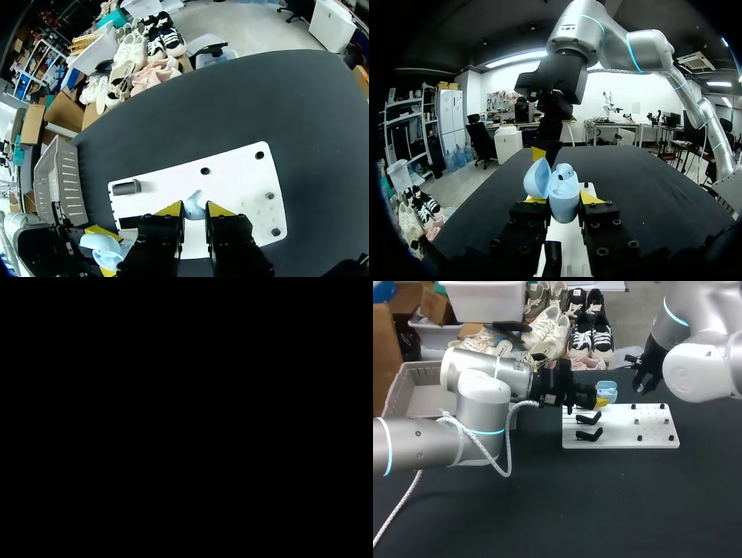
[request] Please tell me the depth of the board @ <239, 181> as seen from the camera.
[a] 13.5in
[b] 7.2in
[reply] b
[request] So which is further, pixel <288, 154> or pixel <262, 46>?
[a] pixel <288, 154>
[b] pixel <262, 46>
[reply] b
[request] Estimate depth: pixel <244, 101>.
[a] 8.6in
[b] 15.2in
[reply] a
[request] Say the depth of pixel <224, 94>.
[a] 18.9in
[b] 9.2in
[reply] b
